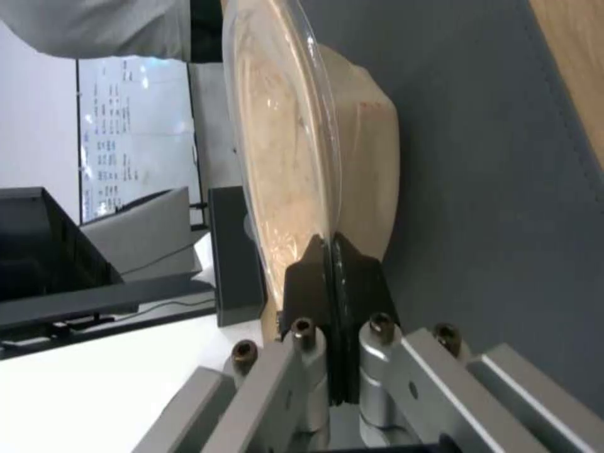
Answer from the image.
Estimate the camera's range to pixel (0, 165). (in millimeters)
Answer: Roughly 2380 millimeters.
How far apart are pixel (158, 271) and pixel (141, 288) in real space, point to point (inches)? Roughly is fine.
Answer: Roughly 44 inches.
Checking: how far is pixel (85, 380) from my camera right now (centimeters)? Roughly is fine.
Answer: Roughly 57 centimeters.
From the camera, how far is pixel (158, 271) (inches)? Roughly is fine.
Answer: Roughly 71 inches.
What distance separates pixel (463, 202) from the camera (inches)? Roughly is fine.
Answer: Roughly 6 inches.
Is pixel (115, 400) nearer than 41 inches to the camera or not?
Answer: Yep.
